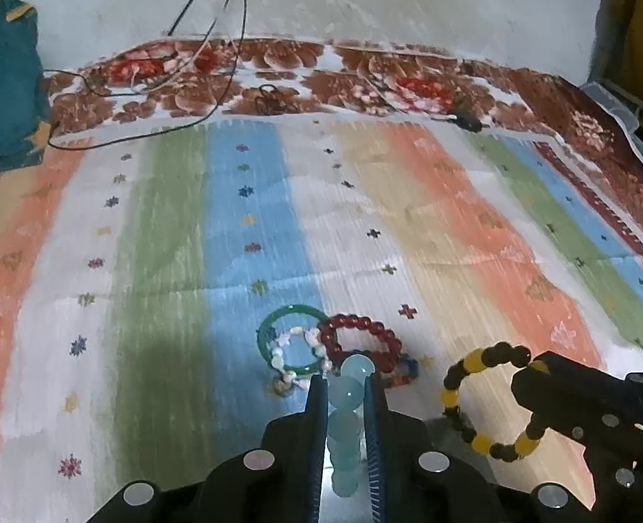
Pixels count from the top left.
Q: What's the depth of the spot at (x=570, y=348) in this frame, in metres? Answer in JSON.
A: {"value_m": 0.371}
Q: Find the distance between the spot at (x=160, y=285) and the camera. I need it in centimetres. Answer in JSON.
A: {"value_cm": 38.1}
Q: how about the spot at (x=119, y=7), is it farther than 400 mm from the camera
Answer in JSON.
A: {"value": true}
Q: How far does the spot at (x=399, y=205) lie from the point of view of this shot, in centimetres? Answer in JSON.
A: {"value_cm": 52.2}
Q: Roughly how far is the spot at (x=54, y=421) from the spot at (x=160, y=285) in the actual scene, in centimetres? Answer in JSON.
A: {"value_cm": 17.8}
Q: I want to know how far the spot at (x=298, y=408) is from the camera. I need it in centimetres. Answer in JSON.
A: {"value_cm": 30.3}
